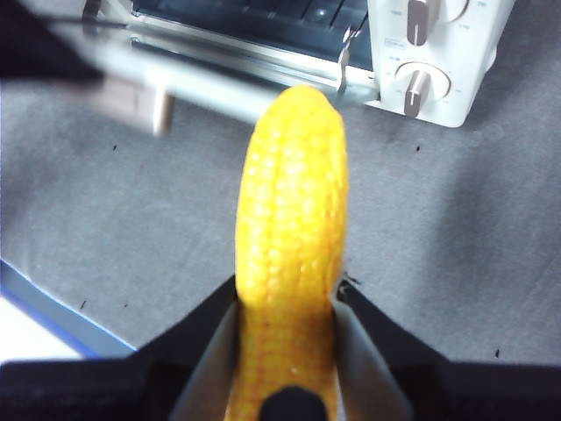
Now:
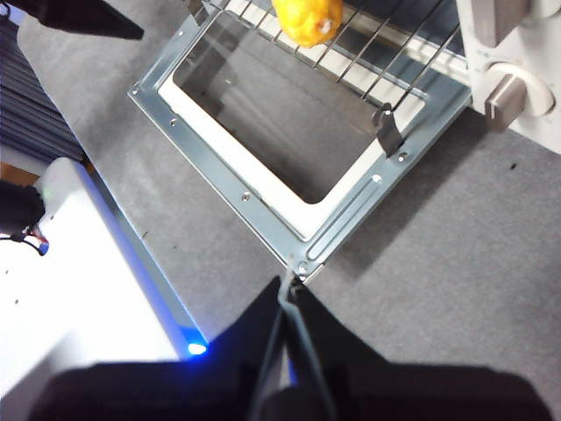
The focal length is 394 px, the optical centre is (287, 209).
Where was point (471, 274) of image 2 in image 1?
[416, 237]
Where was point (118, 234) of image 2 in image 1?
[43, 317]
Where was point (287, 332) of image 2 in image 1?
on the gripper
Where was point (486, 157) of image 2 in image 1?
[396, 147]
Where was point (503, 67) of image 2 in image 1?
[411, 66]
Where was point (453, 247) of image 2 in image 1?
[396, 221]
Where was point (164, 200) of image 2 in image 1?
[97, 262]
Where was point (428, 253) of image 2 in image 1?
[378, 231]
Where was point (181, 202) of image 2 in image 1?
[119, 258]
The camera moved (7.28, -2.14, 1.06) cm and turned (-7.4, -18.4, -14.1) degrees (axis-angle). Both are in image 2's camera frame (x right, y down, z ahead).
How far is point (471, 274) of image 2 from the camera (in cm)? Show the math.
Same point in image 1: (416, 237)
Lens distortion: small
Corrected for the turn = (416, 237) rotated by (7.4, 18.4, 14.1) degrees = (569, 240)
Parallax in x = 569 - 471 = 98 px
Pixels from centre = 569 - 287 = 282 px
Depth = (focal length × move right - pixels from centre × move ahead) / parallax = (394 × 7.28 - 282 × 1.06) / 98 = (2868.32 - 298.92) / 98 = 2569.4 / 98 = 26.2 cm
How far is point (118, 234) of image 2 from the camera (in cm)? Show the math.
Same point in image 1: (43, 317)
Lens distortion: small
Corrected for the turn = (43, 317) rotated by (7.4, 18.4, 14.1) degrees = (185, 215)
Parallax in x = 185 - 118 = 67 px
Pixels from centre = 185 - 287 = -102 px
Depth = (focal length × move right - pixels from centre × move ahead) / parallax = (394 × 7.28 - (-102) × 1.06) / 67 = (2868.32 - (-108.12)) / 67 = 2976.44 / 67 = 44.4 cm
